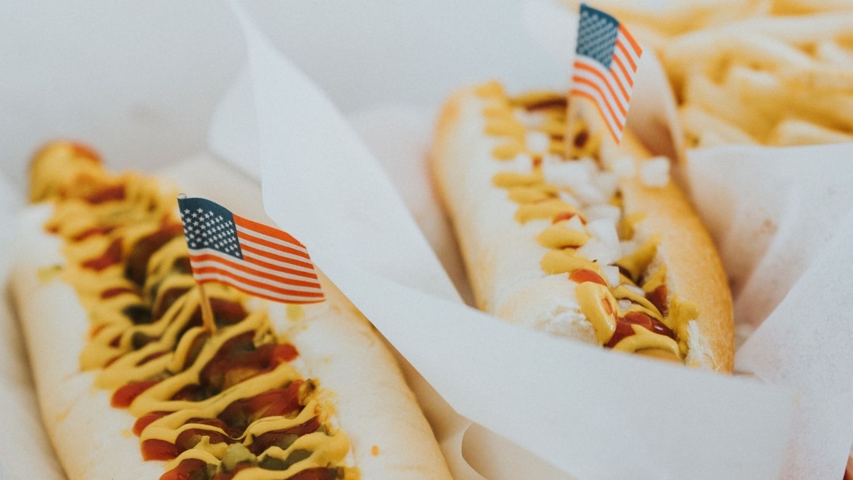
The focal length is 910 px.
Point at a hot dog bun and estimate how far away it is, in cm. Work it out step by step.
Position in the image: (579, 177)
Edges: (438, 124), (730, 333)
Size in pixels = sqrt((730 - 438)^2 + (333 - 124)^2) = 359 px
Actual size ≈ 10.1 cm
Distance from the camera = focal length * actual size / size in pixels = 910 * 10.1 / 359 = 25.6 cm
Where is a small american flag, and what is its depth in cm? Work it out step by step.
Position in the image: (247, 255)
Edges: (181, 219), (324, 297)
Size in pixels = sqrt((324 - 181)^2 + (297 - 219)^2) = 163 px
Actual size ≈ 3.8 cm
Distance from the camera = focal length * actual size / size in pixels = 910 * 3.8 / 163 = 21.2 cm
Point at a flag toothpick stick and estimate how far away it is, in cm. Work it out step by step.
Position in the image: (206, 310)
Edges: (199, 282), (211, 334)
Size in pixels = sqrt((211 - 199)^2 + (334 - 282)^2) = 53 px
Actual size ≈ 1.3 cm
Distance from the camera = focal length * actual size / size in pixels = 910 * 1.3 / 53 = 22.3 cm
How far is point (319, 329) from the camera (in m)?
0.233
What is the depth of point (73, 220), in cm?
29.1
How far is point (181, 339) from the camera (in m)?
0.231
